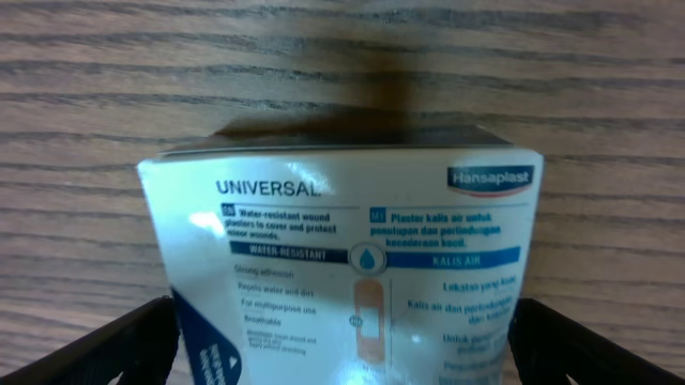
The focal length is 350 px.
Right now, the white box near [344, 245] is 3.2 centimetres from the gripper tips.
